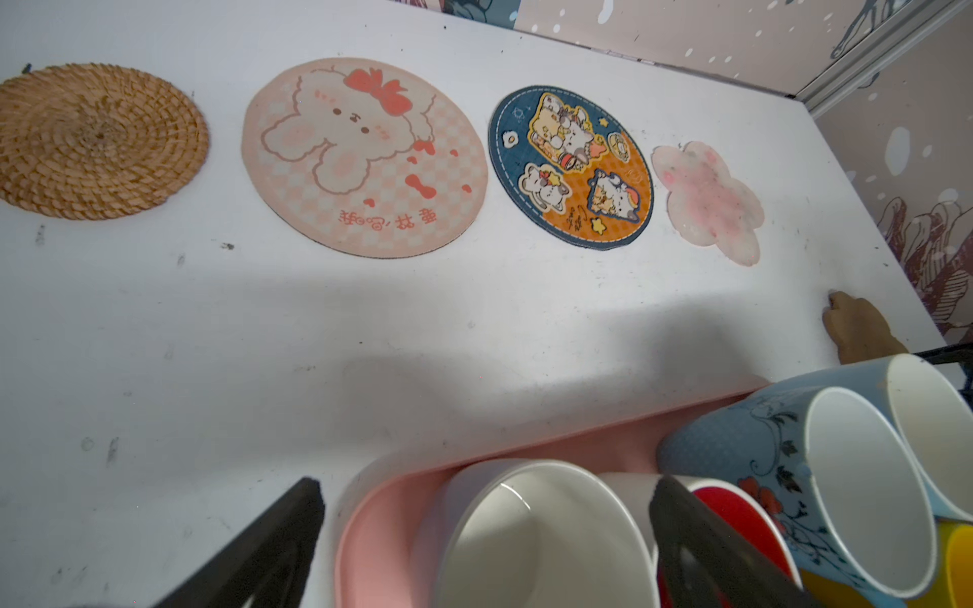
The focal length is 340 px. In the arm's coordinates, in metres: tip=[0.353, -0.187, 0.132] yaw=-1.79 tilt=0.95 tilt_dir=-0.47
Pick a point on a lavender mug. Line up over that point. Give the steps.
Lavender mug: at (537, 542)
Where the gripper would land: (420, 480)
Gap right in the picture ~ 0.068 m
Gap up in the picture ~ -0.031 m
Picture right, in the arm's axes = (cos(yaw), sin(yaw)) = (cos(-1.79), sin(-1.79)) = (-0.217, -0.976)
Picture up, in the arm's axes = (-sin(yaw), cos(yaw)) = (0.976, -0.217)
Move = gap right * picture right + gap up * picture up = 0.068 * (-0.217, -0.976) + (-0.031) * (0.976, -0.217) = (-0.045, -0.060) m
New position = tip + move = (0.353, -0.187) + (-0.045, -0.060) = (0.308, -0.247) m
Length of the move = sqrt((-0.045)**2 + (-0.060)**2) = 0.075 m
Lined up before the move (within 0.02 m)? 0.075 >= 0.02, so no
